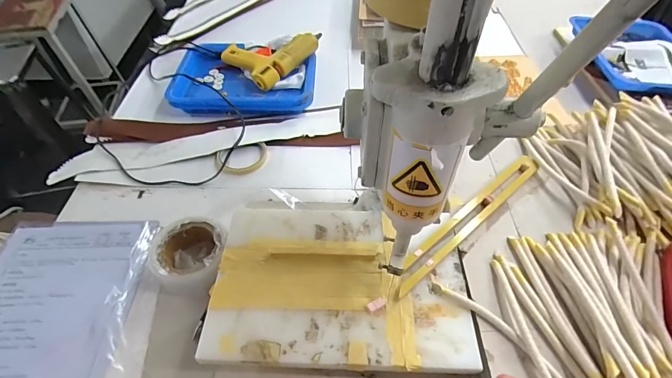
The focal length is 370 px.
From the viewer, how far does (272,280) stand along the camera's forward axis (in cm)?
43.4

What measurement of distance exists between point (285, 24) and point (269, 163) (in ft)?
1.838

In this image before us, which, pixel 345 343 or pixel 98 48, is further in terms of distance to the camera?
pixel 98 48

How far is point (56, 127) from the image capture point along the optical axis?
131.5 centimetres

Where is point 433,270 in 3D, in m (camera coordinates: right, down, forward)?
(0.117, 0.099, 0.440)

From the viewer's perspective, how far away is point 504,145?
22.90 inches

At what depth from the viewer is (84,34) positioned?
1522 mm

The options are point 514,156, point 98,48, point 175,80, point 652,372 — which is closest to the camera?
point 652,372

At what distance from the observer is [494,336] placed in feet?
1.288

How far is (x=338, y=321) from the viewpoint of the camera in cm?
40.6

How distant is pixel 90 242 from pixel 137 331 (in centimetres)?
17.2

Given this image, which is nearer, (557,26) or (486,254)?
(486,254)

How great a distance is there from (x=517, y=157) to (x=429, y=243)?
22.0 centimetres

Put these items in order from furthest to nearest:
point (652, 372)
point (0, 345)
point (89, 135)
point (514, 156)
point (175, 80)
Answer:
point (175, 80)
point (89, 135)
point (514, 156)
point (0, 345)
point (652, 372)

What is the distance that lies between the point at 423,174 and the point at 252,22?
0.878 meters

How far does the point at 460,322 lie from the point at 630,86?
61.5 cm

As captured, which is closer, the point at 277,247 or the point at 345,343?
the point at 345,343

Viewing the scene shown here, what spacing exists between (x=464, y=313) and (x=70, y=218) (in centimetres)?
58.9

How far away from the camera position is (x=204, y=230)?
51.1 centimetres

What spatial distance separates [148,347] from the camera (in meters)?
0.441

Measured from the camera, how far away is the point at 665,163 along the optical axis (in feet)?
1.540

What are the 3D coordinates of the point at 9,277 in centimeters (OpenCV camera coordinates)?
(-43.5, 11.8, 48.7)

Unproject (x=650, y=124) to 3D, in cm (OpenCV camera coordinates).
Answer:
(44.9, -9.2, 52.2)
